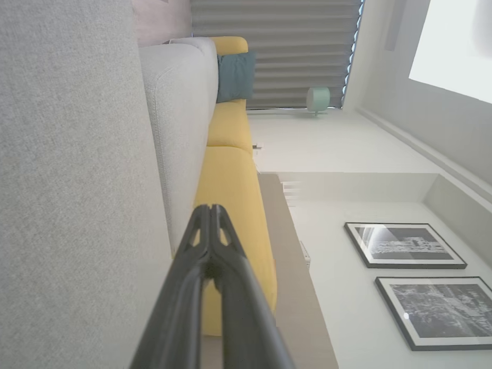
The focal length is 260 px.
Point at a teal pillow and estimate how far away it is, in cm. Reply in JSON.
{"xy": [235, 64], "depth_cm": 254.2}
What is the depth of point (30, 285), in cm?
16.1
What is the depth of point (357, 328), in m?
1.243
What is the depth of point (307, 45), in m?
3.241
